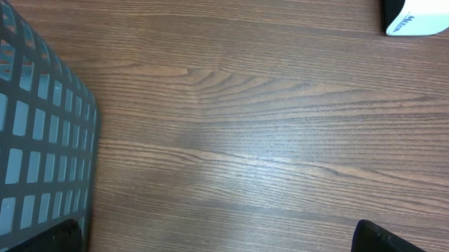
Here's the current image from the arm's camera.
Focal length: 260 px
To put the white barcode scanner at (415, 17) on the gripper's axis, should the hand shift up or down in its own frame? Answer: Go up.
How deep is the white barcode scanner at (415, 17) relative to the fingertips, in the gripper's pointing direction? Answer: Estimated 32.4 centimetres.
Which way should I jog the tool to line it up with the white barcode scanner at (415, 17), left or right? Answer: That's right.
